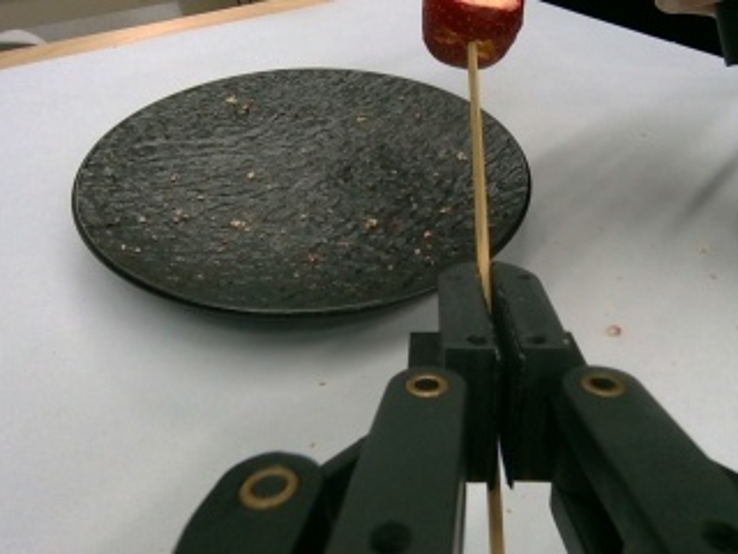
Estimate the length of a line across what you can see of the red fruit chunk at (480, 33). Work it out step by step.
True span ~ 3.2 cm
Edge pixels: (423, 33), (515, 33)
Span in pixels = 515 - 423 = 92 px
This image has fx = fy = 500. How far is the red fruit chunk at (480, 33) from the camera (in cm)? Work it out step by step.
Distance from the camera = focal length * true span / span in pixels = 500 * 3.2 / 92 = 17.4 cm
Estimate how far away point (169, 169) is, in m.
0.241
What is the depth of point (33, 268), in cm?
20.9
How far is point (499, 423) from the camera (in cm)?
8.5
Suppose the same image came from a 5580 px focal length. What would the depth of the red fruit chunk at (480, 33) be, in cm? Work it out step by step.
Distance from the camera = focal length * true span / span in pixels = 5580 * 3.2 / 92 = 194.1 cm
